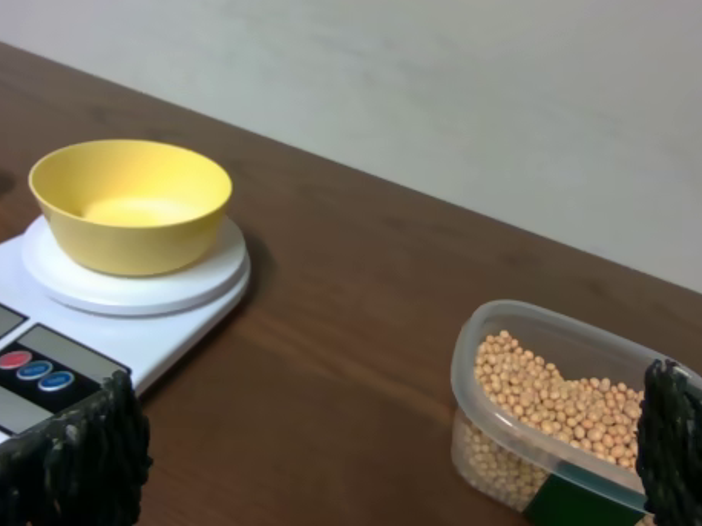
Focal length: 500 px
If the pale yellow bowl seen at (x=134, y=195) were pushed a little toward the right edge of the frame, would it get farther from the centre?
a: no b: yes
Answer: a
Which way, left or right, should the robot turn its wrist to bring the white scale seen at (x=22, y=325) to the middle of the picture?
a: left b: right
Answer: a
